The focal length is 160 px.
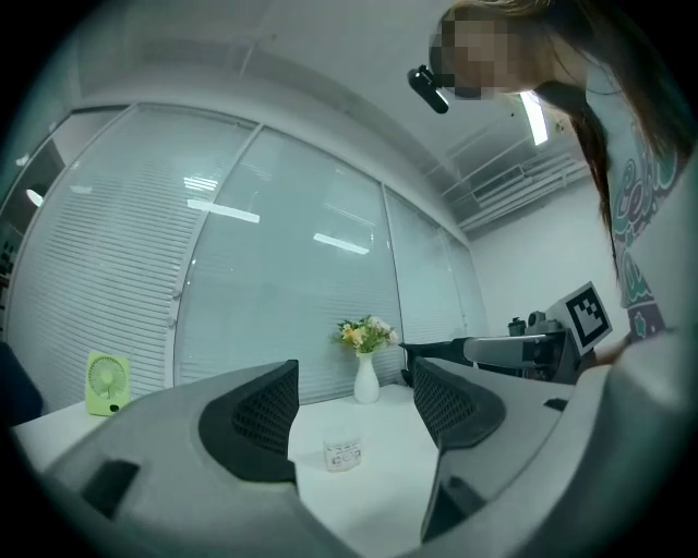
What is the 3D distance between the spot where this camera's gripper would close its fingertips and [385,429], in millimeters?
424

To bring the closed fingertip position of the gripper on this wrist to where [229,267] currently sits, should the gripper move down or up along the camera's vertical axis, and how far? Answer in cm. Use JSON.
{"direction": "up", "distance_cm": 9.9}

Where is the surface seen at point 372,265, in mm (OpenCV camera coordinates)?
(104, -85, 967)

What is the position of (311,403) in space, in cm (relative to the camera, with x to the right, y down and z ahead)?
(-16.7, 47.7, 53.5)

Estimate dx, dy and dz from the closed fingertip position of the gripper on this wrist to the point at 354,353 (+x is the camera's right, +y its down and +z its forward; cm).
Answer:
(-0.7, 29.7, 63.3)

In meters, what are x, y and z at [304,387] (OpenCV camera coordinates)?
(-0.196, 0.423, 0.565)

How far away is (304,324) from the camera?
2.115 feet

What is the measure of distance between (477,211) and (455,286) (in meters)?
1.682

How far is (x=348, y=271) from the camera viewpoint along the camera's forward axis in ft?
2.792

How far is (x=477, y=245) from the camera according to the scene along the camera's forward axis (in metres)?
2.482

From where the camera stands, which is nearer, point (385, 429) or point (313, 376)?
point (385, 429)

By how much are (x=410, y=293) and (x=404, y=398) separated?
0.683m

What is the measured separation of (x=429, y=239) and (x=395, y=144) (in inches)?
60.78

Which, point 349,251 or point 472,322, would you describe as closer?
point 349,251

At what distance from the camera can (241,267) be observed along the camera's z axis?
0.557 m

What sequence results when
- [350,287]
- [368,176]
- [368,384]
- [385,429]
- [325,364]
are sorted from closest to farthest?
[385,429] < [368,384] < [325,364] < [350,287] < [368,176]

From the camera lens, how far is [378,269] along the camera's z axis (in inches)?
38.84

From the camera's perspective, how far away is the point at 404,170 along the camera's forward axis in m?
1.794

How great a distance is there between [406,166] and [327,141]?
1.275m

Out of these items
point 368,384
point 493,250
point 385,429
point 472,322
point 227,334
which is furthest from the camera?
point 493,250

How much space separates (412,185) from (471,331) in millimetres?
1856

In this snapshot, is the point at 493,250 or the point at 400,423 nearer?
the point at 400,423

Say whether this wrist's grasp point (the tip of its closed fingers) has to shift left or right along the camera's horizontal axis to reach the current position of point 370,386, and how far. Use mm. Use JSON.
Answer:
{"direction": "right", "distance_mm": 49}

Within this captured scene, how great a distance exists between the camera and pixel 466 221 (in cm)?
239.8

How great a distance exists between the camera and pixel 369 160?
136.3cm

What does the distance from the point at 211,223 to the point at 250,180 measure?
0.312 metres

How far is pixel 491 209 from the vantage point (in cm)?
202.8
